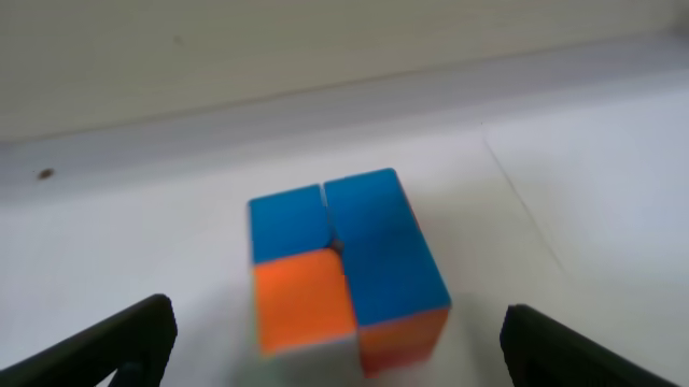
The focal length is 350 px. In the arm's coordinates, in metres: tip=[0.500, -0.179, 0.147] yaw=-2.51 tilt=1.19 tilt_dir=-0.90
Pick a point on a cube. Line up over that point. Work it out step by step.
Cube: pixel (345, 263)
Where the gripper would land: (343, 304)
Offset right in the image ≈ 0.000 m
Offset up in the image ≈ 0.011 m
Image right, in the arm's axes = (cos(yaw), sin(yaw)) = (cos(-2.51), sin(-2.51)) = (-0.807, -0.590)
Image up, in the arm's axes = (-sin(yaw), cos(yaw)) = (0.590, -0.807)
Move = offset right × image right + offset up × image up = 0.000 × (-0.807, -0.590) + 0.011 × (0.590, -0.807) = (0.006, -0.009) m
Target = tip + move = (0.500, -0.179) + (0.006, -0.009) = (0.506, -0.188) m
Distance to move = √(0.006² + (-0.009)²) = 0.011 m
Lined up already (within 0.02 m)? 0.011 < 0.02, so yes
